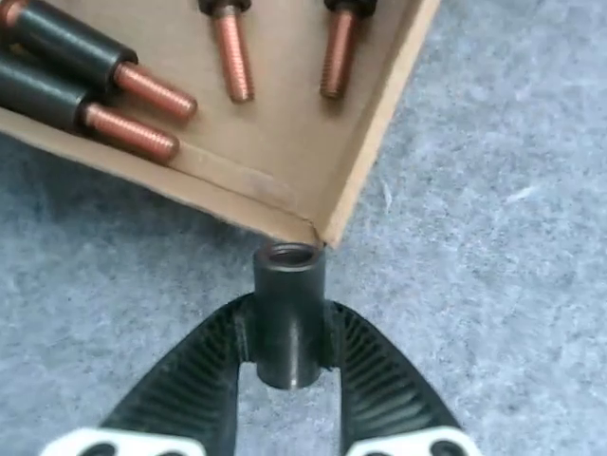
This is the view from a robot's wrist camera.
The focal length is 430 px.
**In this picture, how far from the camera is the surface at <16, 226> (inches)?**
6.5 in

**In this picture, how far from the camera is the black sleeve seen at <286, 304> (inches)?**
4.1 in

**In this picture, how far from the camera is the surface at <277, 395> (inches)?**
6.7 in

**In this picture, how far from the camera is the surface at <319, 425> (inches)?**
6.8 in

